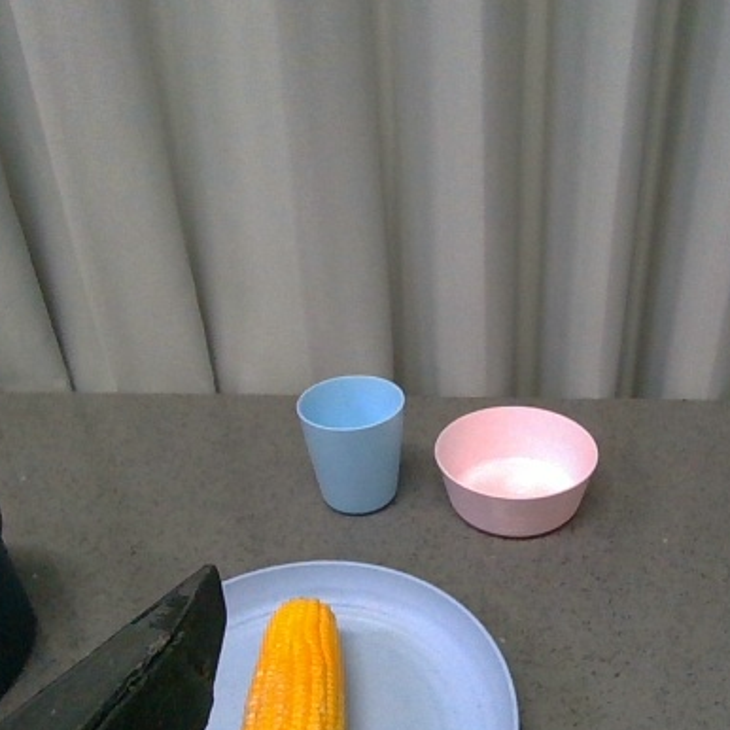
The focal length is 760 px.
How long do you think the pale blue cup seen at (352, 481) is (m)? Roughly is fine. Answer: 0.11 m, roughly.
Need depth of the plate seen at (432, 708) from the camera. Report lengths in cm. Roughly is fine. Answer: It's 40 cm away.
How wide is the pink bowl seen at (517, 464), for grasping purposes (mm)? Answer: Somewhere near 113 mm.
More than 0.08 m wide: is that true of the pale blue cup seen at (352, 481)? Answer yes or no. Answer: No
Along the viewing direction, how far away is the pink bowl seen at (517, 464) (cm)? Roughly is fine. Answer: Close to 61 cm.
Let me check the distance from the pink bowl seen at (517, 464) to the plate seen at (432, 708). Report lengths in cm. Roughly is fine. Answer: Roughly 25 cm.
